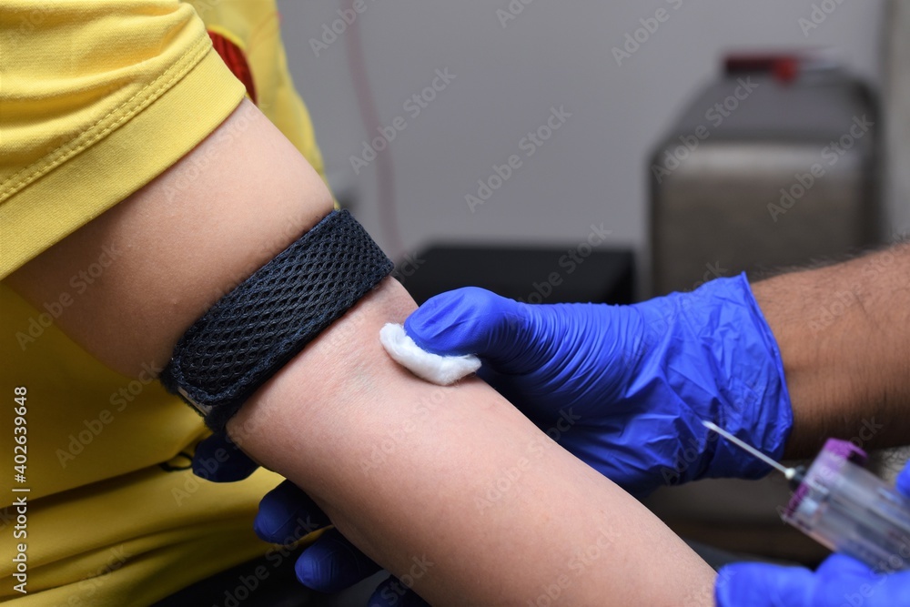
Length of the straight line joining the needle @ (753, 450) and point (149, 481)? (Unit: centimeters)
around 22.7 centimeters

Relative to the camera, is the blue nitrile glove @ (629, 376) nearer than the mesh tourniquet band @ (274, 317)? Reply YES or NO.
NO

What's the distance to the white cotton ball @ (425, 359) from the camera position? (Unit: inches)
around 16.9 inches

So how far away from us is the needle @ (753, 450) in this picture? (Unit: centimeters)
around 41.3 centimeters

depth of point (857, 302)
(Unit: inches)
around 21.3 inches

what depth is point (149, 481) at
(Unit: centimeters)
around 48.7 centimeters

